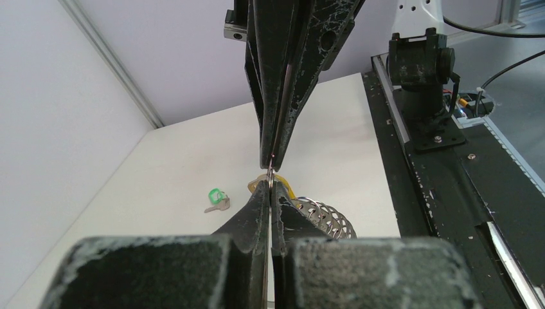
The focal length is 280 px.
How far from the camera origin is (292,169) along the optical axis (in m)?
0.512

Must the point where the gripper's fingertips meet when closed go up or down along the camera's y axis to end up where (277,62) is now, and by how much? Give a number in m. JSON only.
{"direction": "up", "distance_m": 0.064}

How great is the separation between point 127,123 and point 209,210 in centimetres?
51.9

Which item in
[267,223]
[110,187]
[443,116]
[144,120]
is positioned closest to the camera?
[267,223]

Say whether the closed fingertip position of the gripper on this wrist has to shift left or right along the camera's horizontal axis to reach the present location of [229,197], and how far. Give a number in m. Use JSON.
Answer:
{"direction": "left", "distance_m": 0.082}

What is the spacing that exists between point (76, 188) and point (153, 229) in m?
0.296

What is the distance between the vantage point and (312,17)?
0.129 m

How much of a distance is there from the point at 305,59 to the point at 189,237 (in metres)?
0.125

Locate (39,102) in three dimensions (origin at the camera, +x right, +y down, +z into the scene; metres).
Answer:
(-0.536, -0.124, 0.624)

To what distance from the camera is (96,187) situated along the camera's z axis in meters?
0.716

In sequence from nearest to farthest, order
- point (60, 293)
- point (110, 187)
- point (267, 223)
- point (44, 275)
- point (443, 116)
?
point (60, 293) < point (267, 223) < point (443, 116) < point (44, 275) < point (110, 187)

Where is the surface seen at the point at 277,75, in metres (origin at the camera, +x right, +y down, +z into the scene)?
(0.001, -0.041, 0.142)

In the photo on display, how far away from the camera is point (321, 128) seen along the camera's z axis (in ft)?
1.909

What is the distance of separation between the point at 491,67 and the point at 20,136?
0.962 meters

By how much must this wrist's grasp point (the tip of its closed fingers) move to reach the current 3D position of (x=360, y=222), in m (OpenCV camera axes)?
(0.119, 0.072, 0.228)

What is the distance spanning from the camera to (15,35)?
60.1 centimetres

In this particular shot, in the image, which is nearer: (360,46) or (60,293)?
(60,293)

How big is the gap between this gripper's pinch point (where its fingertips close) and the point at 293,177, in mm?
347

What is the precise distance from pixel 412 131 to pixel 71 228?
2.452ft

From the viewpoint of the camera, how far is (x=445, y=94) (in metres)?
0.497

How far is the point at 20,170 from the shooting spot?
1.862 feet

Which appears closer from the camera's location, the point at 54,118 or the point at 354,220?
the point at 354,220

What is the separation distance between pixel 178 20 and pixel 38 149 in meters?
0.457

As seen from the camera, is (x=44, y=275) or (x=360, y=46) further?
(x=360, y=46)

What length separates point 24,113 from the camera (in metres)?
0.591

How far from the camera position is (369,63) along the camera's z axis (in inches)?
29.69

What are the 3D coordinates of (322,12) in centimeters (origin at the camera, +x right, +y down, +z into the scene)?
(2.2, -6.7, 12.8)
